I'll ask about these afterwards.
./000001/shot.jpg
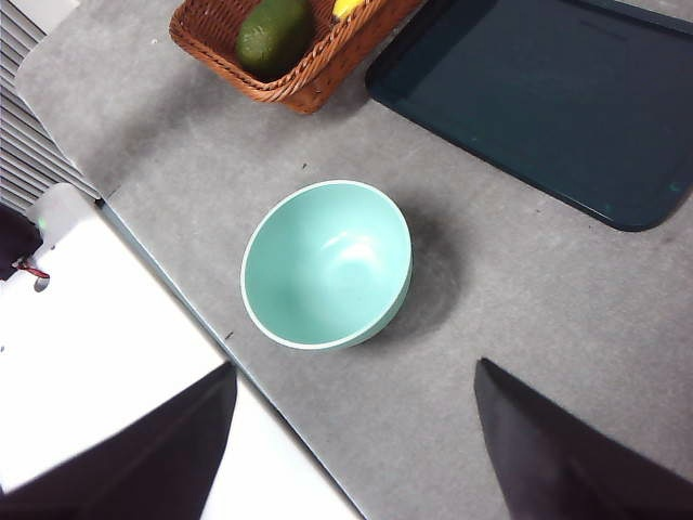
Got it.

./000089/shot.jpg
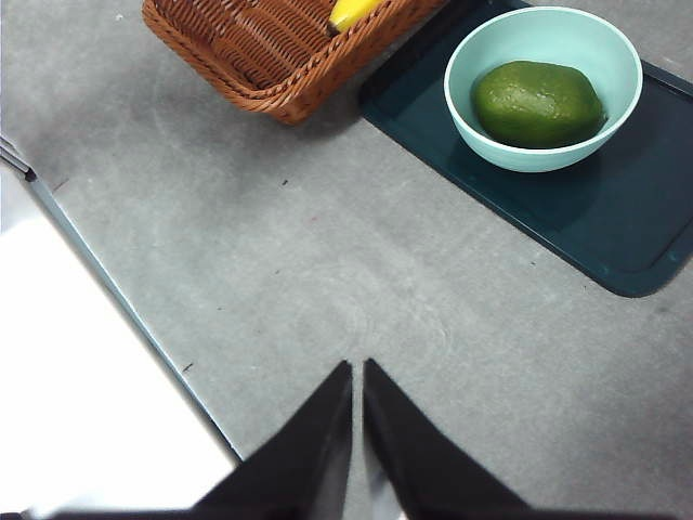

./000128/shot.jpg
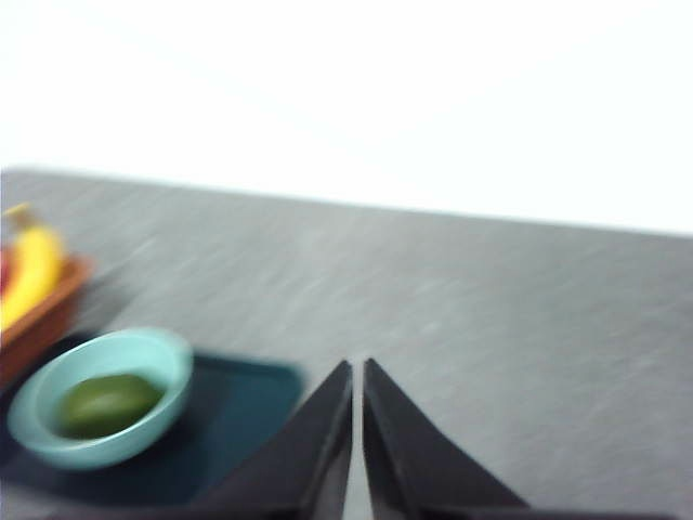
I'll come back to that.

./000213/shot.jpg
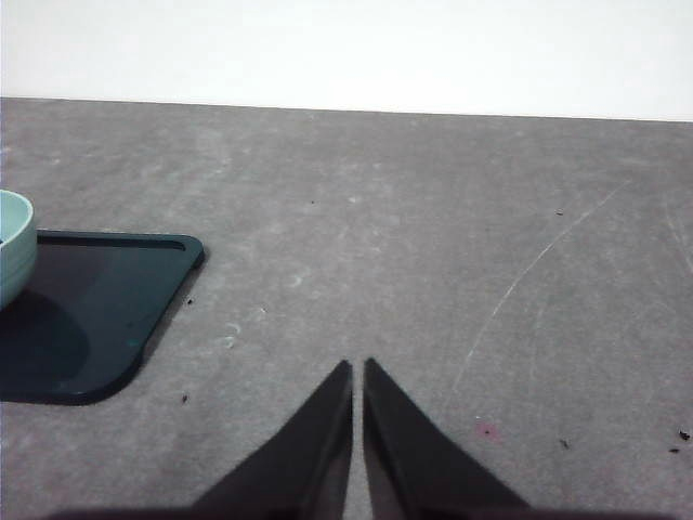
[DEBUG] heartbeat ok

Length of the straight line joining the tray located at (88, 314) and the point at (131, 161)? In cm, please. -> 26.4cm.
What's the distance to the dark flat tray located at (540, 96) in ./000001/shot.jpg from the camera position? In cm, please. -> 37.0cm.
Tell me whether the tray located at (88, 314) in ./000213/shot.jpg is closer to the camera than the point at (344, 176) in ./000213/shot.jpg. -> Yes.
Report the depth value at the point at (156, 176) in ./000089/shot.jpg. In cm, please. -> 41.9cm.
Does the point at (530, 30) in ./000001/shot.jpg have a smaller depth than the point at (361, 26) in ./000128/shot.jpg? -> Yes.
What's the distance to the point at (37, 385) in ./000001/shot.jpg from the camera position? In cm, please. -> 42.8cm.
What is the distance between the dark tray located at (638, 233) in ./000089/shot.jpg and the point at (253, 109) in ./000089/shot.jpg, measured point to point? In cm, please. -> 27.3cm.
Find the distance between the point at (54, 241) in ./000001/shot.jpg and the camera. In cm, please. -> 49.1cm.
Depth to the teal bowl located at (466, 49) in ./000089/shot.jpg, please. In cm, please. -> 33.0cm.
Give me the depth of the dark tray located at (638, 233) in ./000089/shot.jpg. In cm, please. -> 31.6cm.
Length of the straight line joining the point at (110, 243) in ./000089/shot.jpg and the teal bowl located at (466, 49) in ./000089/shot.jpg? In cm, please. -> 31.1cm.
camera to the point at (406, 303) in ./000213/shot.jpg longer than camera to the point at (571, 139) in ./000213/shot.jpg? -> No.
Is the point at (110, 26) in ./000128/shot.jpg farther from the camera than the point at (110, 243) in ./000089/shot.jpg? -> Yes.
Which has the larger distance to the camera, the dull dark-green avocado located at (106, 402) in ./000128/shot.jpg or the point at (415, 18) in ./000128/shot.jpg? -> The point at (415, 18) in ./000128/shot.jpg.
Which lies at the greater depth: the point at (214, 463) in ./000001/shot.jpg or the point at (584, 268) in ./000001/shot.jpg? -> The point at (584, 268) in ./000001/shot.jpg.
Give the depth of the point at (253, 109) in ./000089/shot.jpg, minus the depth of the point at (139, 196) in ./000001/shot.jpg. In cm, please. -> -13.0cm.
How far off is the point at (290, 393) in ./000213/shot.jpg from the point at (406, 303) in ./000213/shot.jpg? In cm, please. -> 10.4cm.
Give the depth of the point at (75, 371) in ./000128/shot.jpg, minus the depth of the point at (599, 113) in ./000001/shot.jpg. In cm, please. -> 6.4cm.
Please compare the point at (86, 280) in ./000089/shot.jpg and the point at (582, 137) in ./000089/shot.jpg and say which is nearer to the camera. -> The point at (582, 137) in ./000089/shot.jpg.
